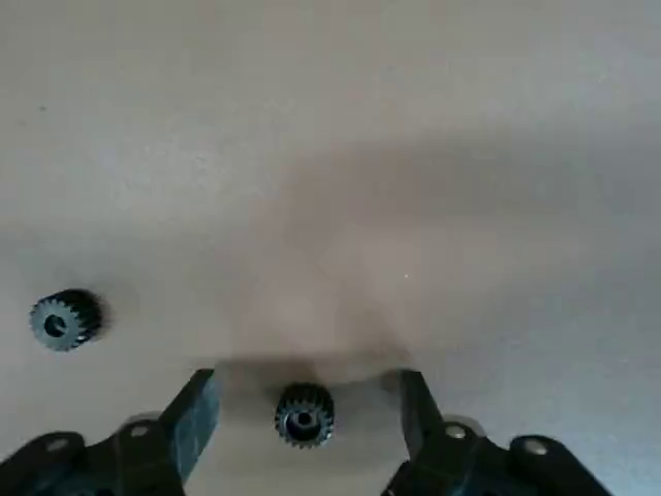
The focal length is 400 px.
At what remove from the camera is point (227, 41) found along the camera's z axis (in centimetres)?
13.2

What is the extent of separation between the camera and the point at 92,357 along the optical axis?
0.520 ft

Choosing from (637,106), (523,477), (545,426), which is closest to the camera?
(523,477)

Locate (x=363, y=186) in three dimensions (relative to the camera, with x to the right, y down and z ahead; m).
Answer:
(0.011, -0.023, 0.138)

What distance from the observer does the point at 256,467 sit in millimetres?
163

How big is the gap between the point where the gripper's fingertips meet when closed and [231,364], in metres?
0.032

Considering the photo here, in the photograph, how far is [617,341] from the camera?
143mm

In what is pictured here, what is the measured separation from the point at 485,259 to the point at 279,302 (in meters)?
0.076

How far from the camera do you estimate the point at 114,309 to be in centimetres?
15.4

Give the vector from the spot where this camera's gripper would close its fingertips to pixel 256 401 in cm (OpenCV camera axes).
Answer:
(-2.1, 0.7, 0.1)

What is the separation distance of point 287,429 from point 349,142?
0.104 meters

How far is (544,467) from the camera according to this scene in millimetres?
88

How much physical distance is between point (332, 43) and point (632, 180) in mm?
109

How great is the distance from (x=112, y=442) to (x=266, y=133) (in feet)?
0.333

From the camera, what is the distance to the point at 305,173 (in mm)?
139

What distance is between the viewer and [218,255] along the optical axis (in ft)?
0.481

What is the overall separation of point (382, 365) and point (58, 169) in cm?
13.9

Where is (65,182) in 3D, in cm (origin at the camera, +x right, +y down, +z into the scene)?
(-9.7, -2.6, 14.5)

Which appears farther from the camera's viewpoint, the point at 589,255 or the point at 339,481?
the point at 339,481

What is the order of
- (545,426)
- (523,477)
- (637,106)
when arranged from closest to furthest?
(523,477)
(637,106)
(545,426)

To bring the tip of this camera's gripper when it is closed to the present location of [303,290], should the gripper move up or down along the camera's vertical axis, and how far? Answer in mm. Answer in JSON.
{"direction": "up", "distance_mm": 37}

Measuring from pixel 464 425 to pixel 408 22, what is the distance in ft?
0.397

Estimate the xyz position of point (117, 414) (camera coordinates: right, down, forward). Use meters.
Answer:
(-0.088, 0.066, 0.163)

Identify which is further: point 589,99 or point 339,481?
point 339,481

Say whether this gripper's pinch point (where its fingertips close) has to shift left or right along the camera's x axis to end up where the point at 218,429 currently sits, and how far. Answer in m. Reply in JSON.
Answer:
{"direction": "left", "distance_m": 0.038}

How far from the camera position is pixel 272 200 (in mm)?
141
